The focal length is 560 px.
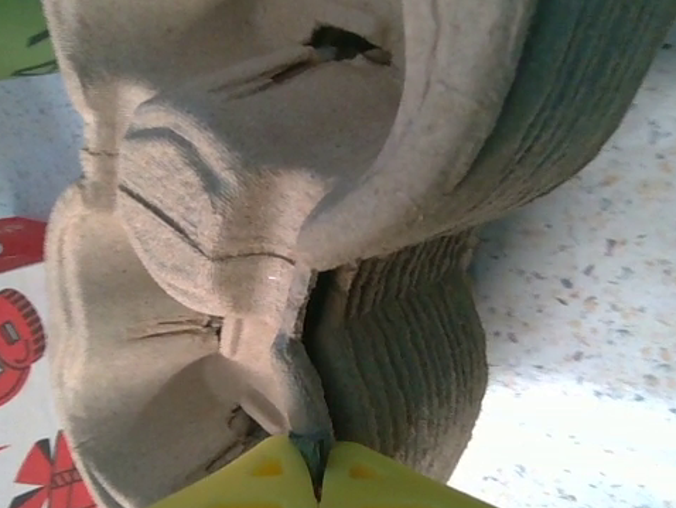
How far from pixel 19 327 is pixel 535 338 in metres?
0.204

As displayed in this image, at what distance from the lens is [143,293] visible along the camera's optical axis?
13.2cm

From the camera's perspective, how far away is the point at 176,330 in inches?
5.62

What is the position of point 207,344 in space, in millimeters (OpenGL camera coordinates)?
(-36, -25, -148)

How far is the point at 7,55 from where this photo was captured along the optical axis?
0.193 m

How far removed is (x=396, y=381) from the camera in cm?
10.3

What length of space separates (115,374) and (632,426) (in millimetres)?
144

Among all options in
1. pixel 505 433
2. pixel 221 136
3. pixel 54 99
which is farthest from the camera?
pixel 54 99

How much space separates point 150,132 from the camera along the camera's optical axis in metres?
0.091

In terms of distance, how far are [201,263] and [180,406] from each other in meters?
0.073

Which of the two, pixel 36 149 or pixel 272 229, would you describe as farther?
pixel 36 149

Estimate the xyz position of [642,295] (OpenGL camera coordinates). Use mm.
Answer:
(81, -11, -151)

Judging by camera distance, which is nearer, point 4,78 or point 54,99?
point 4,78

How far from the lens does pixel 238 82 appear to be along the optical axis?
0.096 m

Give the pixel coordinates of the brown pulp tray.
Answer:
[239, 204]

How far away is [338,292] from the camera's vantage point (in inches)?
3.68

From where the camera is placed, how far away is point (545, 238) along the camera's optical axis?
16.1 centimetres
